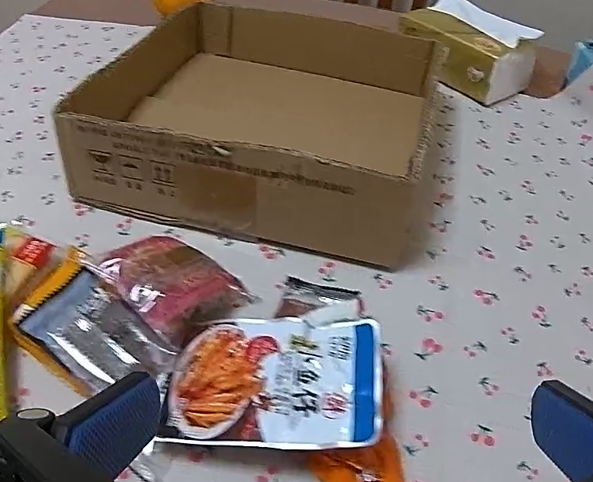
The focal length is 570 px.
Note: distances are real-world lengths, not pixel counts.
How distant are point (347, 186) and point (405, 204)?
0.037m

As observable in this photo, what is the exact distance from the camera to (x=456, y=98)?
1.902 ft

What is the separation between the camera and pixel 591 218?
0.451m

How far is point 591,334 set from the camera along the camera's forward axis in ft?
1.175

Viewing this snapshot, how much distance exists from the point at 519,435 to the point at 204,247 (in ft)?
0.783

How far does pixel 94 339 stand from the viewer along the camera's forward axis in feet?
0.954

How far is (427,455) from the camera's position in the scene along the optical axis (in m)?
0.292

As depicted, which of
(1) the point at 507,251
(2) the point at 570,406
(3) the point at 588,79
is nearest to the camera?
(2) the point at 570,406

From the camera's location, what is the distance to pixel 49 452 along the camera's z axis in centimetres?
7.8

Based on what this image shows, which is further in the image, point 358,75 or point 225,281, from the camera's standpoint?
point 358,75

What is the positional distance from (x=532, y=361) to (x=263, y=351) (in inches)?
6.77

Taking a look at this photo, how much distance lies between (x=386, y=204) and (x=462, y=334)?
0.316 feet

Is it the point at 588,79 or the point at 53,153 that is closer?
the point at 53,153

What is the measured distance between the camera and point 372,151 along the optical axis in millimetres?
475

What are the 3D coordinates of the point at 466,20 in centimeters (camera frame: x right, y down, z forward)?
(18.8, -24.9, 59.8)

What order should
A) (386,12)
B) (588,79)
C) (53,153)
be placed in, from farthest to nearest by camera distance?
(386,12) → (588,79) → (53,153)

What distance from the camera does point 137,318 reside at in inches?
11.90

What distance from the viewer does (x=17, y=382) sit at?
30.6 centimetres

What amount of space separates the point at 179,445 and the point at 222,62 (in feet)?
1.320

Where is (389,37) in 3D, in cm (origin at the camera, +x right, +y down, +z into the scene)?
(8.7, -19.5, 52.7)

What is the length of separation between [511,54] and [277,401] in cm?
45.3

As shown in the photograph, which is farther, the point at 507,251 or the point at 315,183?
the point at 507,251

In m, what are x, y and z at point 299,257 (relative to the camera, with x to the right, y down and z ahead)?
(0.002, 0.011, 0.396)
